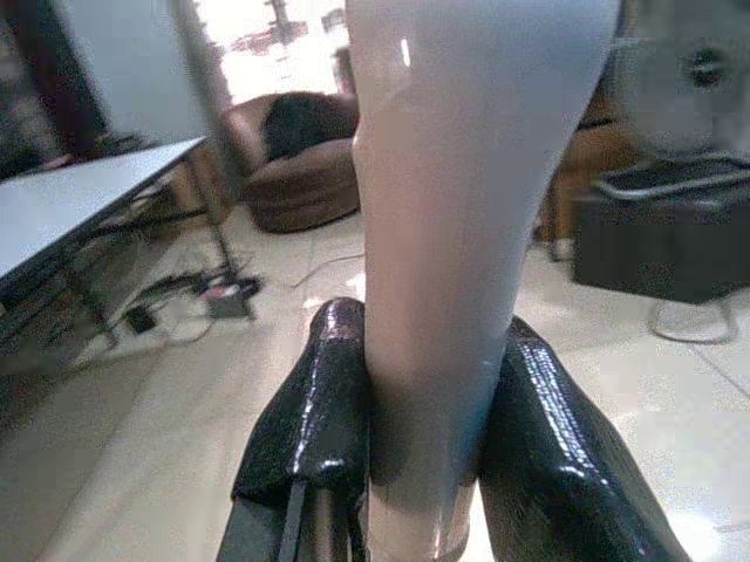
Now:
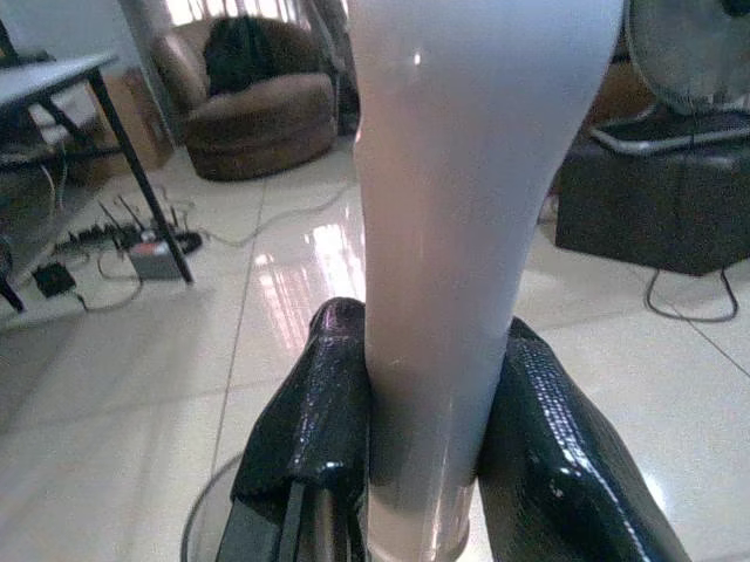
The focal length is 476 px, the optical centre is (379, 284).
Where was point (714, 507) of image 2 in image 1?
[704, 499]
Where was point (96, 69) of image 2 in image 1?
[188, 152]
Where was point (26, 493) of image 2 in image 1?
[129, 487]
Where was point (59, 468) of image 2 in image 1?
[153, 469]
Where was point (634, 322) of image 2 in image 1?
[640, 345]
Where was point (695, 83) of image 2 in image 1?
[678, 140]
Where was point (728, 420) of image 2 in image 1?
[721, 428]
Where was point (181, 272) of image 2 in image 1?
[245, 311]
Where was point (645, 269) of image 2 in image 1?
[649, 300]
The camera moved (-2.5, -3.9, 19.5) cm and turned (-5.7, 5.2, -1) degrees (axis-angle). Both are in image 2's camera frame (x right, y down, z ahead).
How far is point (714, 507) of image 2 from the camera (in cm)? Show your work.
In image 1: (704, 499)
Lens distortion: small
Without the rotation = (704, 499) rotated by (5.7, -5.2, 1) degrees = (631, 439)
Shift in x = 631 − 714 = -83 px
Pixels from centre = 631 − 379 = 252 px
Depth = (focal length × move right − pixels from centre × move ahead) ÷ shift = (476 × (-2.5) − 252 × 19.5) ÷ (-83) = (-1190 − 4914) ÷ (-83) = -6104 ÷ (-83) = 73.5 cm
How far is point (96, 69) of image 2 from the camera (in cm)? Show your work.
In image 1: (188, 152)
Lens distortion: small
Without the rotation = (188, 152) rotated by (5.7, -5.2, 1) degrees = (131, 88)
Shift in x = 131 − 96 = 35 px
Pixels from centre = 131 − 379 = -248 px
Depth = (focal length × move right − pixels from centre × move ahead) ÷ shift = (476 × (-2.5) − (-248) × 19.5) ÷ 35 = (-1190 − (-4836)) ÷ 35 = 3646 ÷ 35 = 104.2 cm
